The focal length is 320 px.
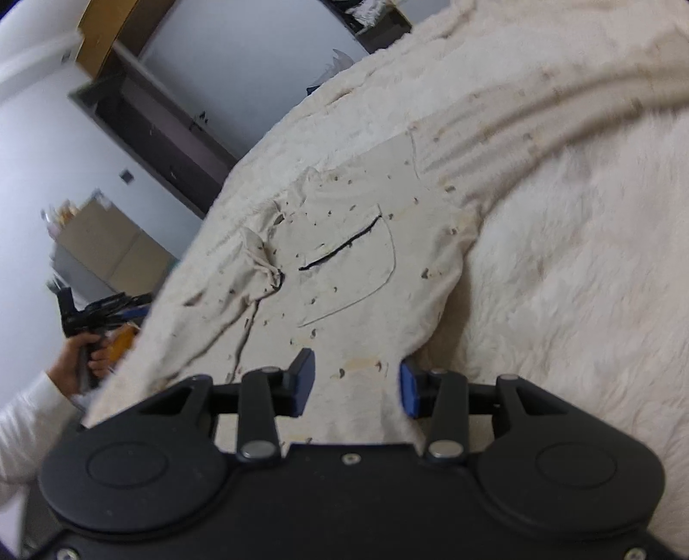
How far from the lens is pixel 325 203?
43.1 cm

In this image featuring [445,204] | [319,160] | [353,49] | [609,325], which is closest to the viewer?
[609,325]

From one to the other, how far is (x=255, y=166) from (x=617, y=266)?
3.938 ft

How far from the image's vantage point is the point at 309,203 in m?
0.473

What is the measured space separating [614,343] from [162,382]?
0.606 m

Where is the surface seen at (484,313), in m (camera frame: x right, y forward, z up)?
(0.081, 0.187, -0.017)

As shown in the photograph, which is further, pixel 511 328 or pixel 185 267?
pixel 185 267

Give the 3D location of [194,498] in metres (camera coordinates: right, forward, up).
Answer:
(-0.027, 0.041, -0.036)

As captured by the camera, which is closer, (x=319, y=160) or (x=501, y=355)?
(x=501, y=355)

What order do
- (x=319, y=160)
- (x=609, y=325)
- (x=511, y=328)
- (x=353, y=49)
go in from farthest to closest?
(x=353, y=49) → (x=319, y=160) → (x=511, y=328) → (x=609, y=325)

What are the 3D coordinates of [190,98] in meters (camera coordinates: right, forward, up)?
(-1.494, 2.296, 1.714)

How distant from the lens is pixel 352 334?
0.837 feet

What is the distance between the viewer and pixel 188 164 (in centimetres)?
273.8

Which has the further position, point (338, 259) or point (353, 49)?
point (353, 49)

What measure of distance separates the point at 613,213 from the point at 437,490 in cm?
19.9

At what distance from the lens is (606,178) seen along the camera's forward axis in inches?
6.42

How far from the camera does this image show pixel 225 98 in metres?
2.275

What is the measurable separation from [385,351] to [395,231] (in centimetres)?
12.0

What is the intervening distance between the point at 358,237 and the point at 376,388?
0.556ft

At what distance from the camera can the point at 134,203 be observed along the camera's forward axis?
1.830m

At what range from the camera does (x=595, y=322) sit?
132mm

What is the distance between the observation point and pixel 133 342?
1227 mm

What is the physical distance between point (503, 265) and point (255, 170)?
1042 mm
